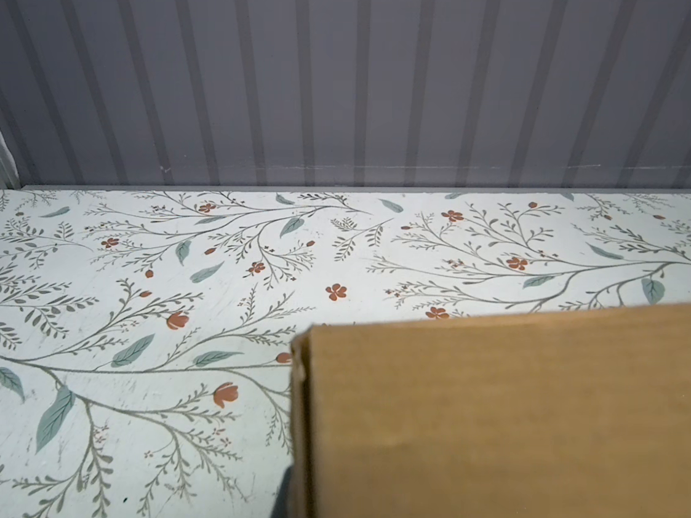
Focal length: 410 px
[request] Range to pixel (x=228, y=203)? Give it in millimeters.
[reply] Depth: 410 millimeters.
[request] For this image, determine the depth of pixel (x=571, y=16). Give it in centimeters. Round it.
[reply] The depth is 38 centimeters.
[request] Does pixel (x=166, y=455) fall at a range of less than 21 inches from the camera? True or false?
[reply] True
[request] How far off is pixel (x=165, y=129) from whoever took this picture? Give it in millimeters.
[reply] About 445 millimeters from the camera.
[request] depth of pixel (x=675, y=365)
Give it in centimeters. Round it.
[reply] Depth: 7 centimeters.
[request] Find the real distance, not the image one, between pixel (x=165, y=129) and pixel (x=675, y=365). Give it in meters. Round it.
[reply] Straight line: 0.48 meters.
